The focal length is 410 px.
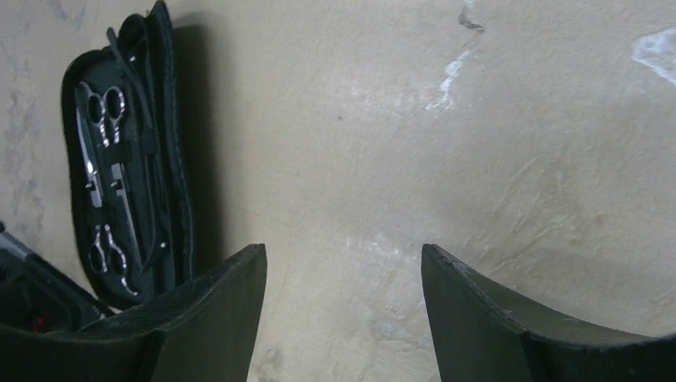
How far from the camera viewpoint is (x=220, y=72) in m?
0.26

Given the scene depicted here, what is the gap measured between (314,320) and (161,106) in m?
0.16

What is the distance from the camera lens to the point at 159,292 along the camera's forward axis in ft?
0.98

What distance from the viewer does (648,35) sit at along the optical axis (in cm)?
13.6

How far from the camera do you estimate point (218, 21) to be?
25.4 cm

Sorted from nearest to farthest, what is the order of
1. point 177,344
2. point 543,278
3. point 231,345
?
point 177,344, point 231,345, point 543,278

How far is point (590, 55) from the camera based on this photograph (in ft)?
0.48

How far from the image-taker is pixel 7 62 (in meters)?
0.45

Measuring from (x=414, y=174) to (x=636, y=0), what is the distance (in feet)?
0.34

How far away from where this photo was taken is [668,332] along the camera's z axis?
5.58 inches

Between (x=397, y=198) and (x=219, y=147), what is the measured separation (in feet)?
0.43

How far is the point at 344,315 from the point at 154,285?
0.510ft

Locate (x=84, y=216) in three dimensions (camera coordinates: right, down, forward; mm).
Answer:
(-217, 22, 350)

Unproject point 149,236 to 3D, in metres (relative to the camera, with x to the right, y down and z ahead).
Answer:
(-0.135, 0.032, 0.293)

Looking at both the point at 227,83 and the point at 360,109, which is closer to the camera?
the point at 360,109

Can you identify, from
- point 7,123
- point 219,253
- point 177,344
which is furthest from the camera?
point 7,123

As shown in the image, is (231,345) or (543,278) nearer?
(231,345)

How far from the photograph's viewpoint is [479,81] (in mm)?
169

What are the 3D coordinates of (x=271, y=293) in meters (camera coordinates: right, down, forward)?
(-0.041, 0.063, 0.253)

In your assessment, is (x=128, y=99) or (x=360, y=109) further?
(x=128, y=99)

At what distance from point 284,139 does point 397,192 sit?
7.7 centimetres

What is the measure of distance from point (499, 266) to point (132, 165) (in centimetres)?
24.5

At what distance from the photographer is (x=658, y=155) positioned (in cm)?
13.8
